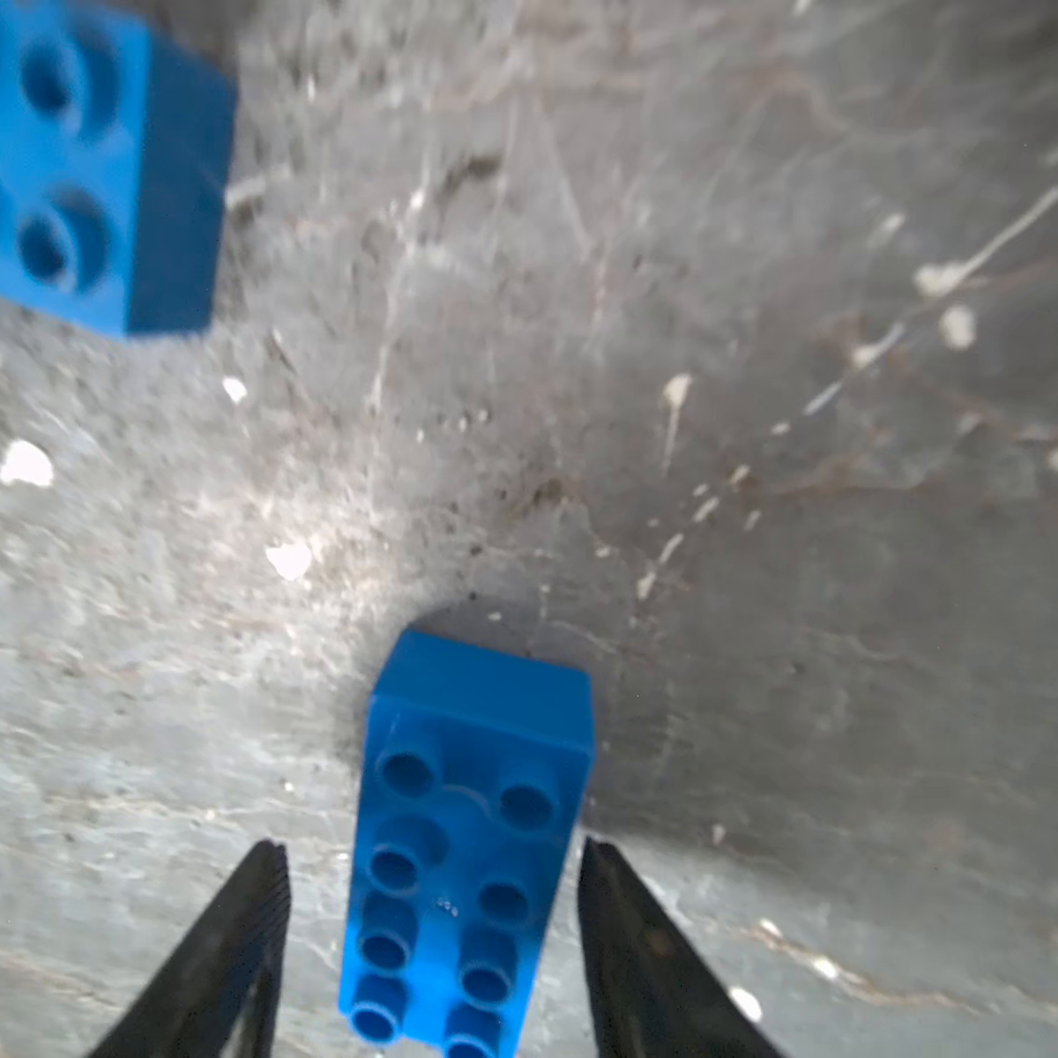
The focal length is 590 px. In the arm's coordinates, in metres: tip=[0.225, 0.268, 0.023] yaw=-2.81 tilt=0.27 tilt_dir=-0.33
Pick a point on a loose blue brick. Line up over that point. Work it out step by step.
Loose blue brick: pixel (473, 825)
Going straight down, the gripper lands at: (447, 868)
Error right in the image ≈ 0.005 m
Error up in the image ≈ 0.015 m
Image right, in the arm's axes = (cos(yaw), sin(yaw)) = (cos(-2.81), sin(-2.81)) = (-0.946, -0.326)
Image up, in the arm's axes = (-sin(yaw), cos(yaw)) = (0.326, -0.946)
Move = error right × image right + error up × image up = 0.005 × (-0.946, -0.326) + 0.015 × (0.326, -0.946) = (0.000, -0.016) m
New position = tip + move = (0.225, 0.268) + (0.000, -0.016) = (0.225, 0.252) m
Length of the move = √(0.000² + (-0.016)²) = 0.016 m
Lined up already (within 0.02 m)? 0.016 < 0.02, so yes
